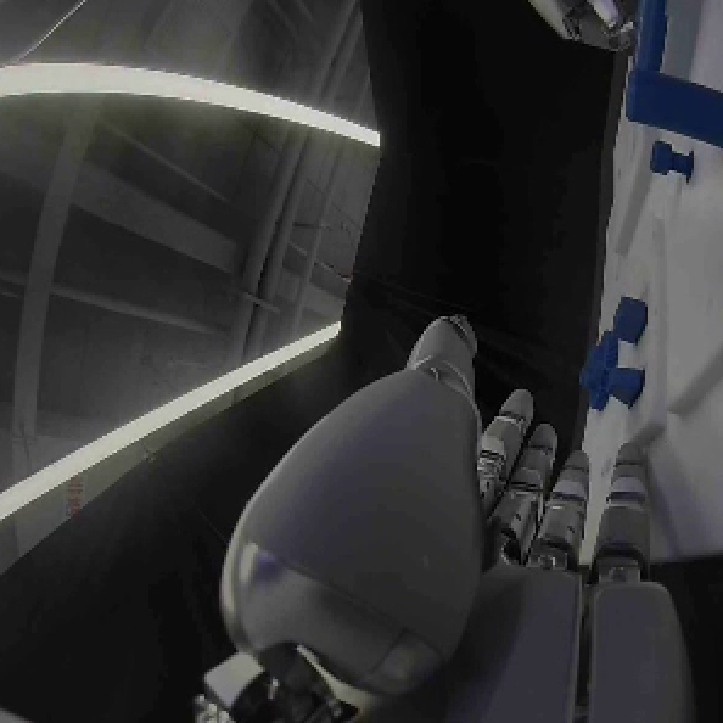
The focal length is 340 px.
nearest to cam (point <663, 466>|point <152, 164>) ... Point <663, 466>.
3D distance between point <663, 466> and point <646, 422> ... 1.8 centimeters.
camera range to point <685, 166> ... 8.4 centimeters.
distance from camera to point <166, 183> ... 191.3 centimeters.
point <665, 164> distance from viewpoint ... 8.8 centimeters.
